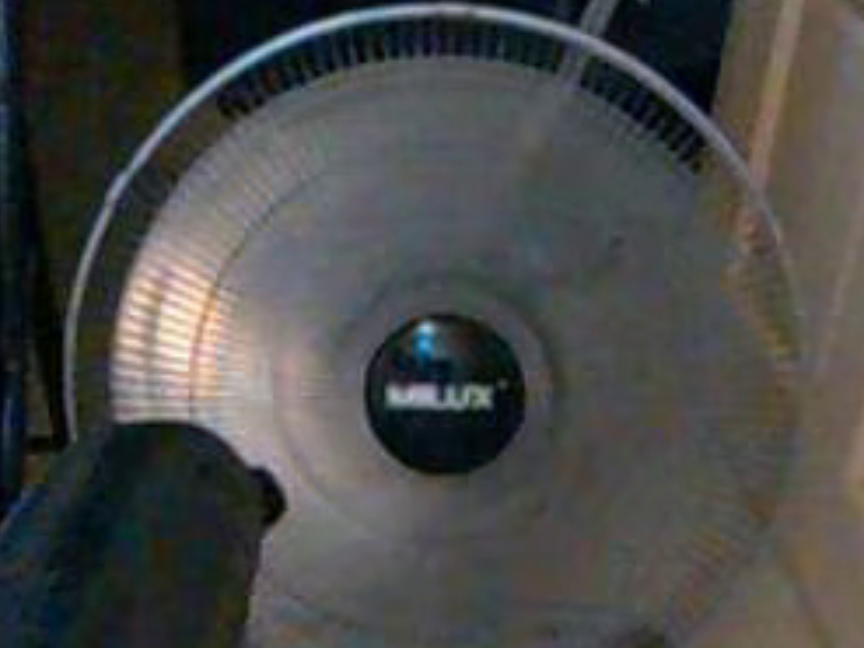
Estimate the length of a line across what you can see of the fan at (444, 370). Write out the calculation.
Physical size ≈ 43.5 cm
Edges: (77, 279), (790, 457)
Size in the image = √((790 - 77)² + (457 - 279)²) = 735 px
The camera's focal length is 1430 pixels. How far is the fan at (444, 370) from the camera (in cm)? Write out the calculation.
Distance from the camera = focal length · physical size / size in the image = 1430 · 43.5 / 735 = 84.6 cm
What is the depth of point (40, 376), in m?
0.836
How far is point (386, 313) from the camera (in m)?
0.812
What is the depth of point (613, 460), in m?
0.839
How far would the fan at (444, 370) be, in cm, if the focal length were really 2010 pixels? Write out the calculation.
Distance from the camera = focal length · physical size / size in the image = 2010 · 43.5 / 735 = 119.0 cm
